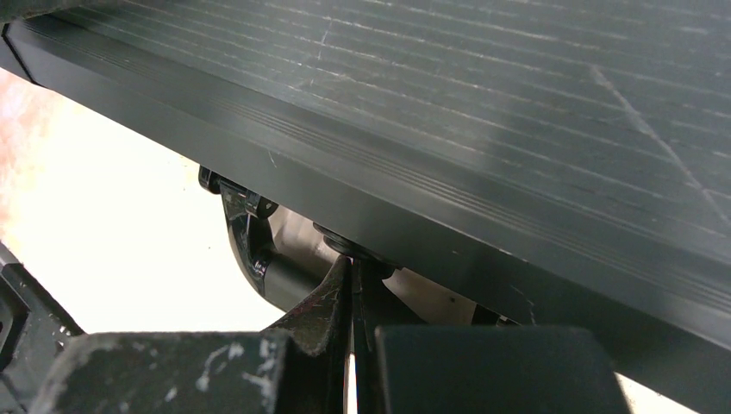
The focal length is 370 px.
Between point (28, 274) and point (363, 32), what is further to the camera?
point (28, 274)

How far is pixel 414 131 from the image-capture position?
0.216 feet

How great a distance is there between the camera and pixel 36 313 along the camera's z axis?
258 mm

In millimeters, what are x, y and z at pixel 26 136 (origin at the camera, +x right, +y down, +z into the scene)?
(-259, -55, 281)

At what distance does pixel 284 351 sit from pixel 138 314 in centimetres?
23.8

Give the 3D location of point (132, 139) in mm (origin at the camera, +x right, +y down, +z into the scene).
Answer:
(-150, -45, 237)

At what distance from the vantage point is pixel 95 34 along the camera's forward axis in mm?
99

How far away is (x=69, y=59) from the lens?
0.334ft

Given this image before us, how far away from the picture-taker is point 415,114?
6.6 cm

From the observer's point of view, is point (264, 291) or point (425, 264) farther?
point (264, 291)

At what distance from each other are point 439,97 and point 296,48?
0.03 metres

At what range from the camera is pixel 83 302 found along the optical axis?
0.801 feet

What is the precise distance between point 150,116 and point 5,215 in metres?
0.29

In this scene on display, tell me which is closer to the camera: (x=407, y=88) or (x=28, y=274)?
(x=407, y=88)

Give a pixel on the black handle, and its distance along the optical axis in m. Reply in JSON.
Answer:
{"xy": [250, 241], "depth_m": 0.163}

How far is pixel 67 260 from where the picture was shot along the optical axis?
9.97 inches

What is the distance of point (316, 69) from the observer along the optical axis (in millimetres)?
74
